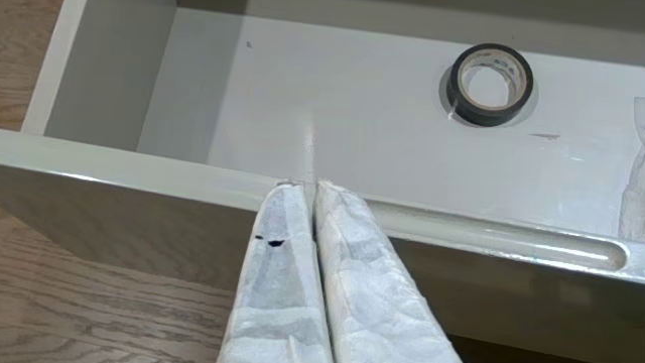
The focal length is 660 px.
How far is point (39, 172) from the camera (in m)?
0.33
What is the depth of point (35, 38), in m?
1.05
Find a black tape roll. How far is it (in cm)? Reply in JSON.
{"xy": [493, 56], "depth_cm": 52.8}
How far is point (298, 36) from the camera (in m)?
0.56
